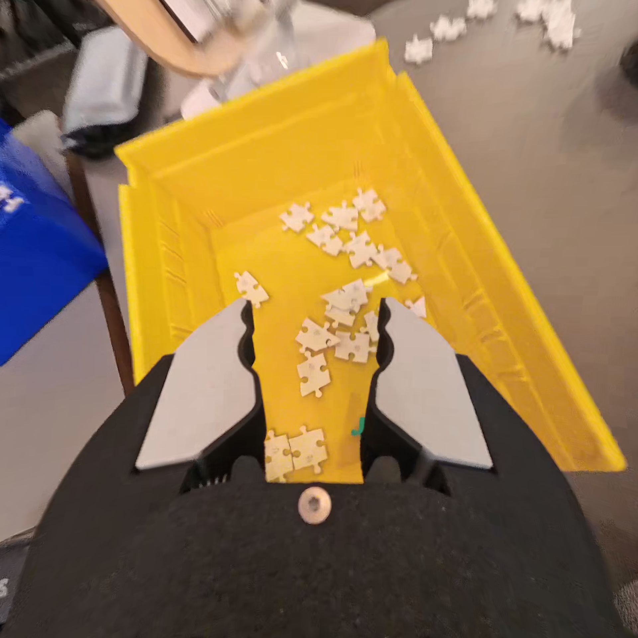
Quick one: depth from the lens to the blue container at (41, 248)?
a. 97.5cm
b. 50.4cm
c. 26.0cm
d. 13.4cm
c
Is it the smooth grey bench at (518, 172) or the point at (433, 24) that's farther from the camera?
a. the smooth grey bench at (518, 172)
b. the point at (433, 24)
b
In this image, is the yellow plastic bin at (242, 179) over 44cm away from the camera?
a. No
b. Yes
a
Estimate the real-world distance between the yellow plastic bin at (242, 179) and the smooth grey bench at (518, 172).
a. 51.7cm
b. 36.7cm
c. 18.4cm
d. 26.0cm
d
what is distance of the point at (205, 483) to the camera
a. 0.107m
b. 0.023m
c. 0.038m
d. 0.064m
d
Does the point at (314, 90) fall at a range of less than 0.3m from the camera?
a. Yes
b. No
a
